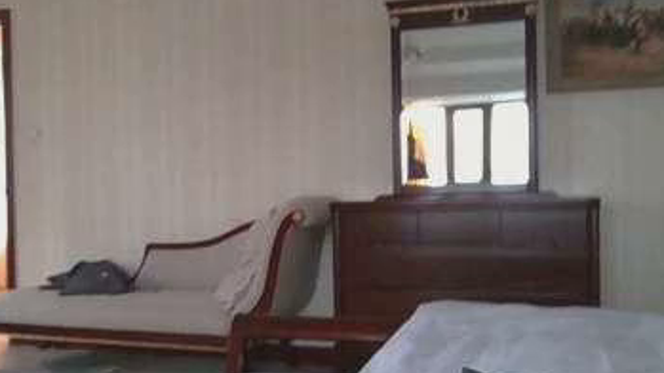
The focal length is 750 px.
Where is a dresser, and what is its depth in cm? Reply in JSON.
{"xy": [501, 248], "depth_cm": 328.2}
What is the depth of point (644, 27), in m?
3.483
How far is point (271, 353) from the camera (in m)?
3.780
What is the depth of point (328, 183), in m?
3.994
